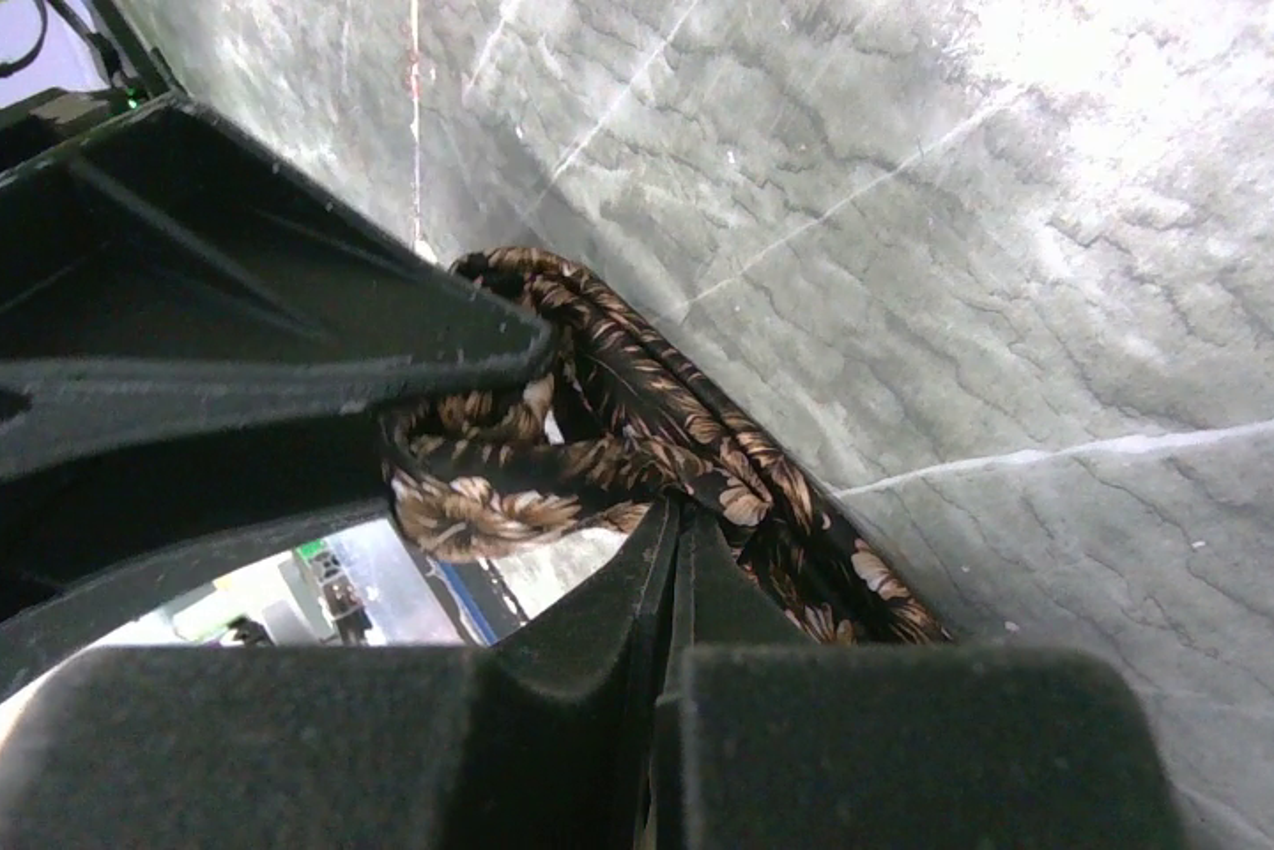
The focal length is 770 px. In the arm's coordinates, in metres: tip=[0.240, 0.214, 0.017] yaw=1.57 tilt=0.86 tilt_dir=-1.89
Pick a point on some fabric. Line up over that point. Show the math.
Fabric: pixel (498, 491)
Going straight down, the gripper lands at: (724, 493)
Offset right in the image ≈ -0.014 m
Offset up in the image ≈ 0.015 m
Image right, in the arm's axes = (cos(yaw), sin(yaw)) = (cos(1.57), sin(1.57)) = (0.001, 1.000)
Image up, in the arm's axes = (-sin(yaw), cos(yaw)) = (-1.000, 0.001)
Move = offset right × image right + offset up × image up = -0.014 × (0.001, 1.000) + 0.015 × (-1.000, 0.001) = (-0.015, -0.014) m
Goal = tip + move = (0.240, 0.214) + (-0.015, -0.014) = (0.225, 0.200) m
Length of the move = √((-0.015)² + (-0.014)²) = 0.021 m
Lined up already (within 0.02 m)? 0.021 ≥ 0.02, so no
